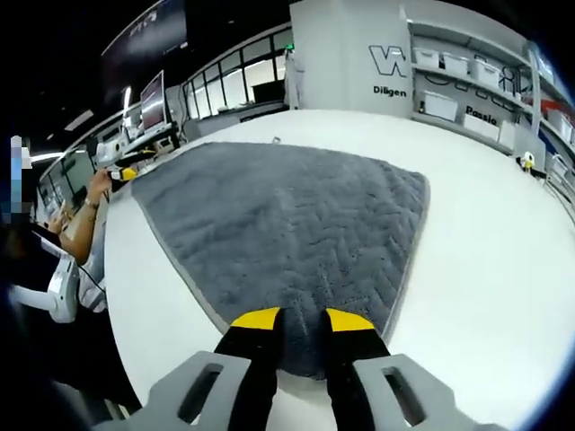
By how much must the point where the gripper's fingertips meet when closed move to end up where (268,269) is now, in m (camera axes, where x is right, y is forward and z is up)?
(-0.036, 0.025, 0.017)

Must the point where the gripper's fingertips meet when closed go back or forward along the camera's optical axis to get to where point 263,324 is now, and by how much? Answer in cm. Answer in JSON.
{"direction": "back", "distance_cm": 4.1}

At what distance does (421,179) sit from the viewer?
0.807 ft

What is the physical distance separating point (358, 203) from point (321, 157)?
160mm

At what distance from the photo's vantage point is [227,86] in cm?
396.0

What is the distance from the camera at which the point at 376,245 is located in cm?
15.7

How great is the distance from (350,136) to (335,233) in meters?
0.394

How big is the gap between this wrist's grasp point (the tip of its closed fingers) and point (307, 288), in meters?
0.011

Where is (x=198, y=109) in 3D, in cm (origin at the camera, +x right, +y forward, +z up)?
(-357.7, 519.5, 410.8)

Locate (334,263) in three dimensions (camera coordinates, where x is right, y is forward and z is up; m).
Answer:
(0.029, 0.149, -0.032)

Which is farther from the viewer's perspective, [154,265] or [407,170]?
[407,170]

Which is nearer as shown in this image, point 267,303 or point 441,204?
point 267,303

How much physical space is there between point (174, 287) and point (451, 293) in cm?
24.6

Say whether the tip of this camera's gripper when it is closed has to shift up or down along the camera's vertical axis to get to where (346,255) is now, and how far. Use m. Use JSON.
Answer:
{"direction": "up", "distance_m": 0.029}

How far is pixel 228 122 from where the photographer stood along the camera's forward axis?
2.216m

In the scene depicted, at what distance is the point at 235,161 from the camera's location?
376mm

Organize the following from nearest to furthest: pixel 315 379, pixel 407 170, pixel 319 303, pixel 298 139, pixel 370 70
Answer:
pixel 315 379 → pixel 319 303 → pixel 407 170 → pixel 298 139 → pixel 370 70

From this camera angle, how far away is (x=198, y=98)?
487.4 centimetres

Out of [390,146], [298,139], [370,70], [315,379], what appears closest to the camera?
[315,379]

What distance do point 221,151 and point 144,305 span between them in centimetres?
44.5

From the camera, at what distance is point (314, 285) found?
0.136 m

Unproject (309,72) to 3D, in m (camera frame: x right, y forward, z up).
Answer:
(0.168, 2.156, 2.249)

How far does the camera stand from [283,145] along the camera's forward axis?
0.423 meters

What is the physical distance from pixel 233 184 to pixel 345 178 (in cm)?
17.3

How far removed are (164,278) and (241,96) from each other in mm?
5241

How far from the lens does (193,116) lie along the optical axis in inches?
217.17

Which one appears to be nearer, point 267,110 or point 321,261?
point 321,261
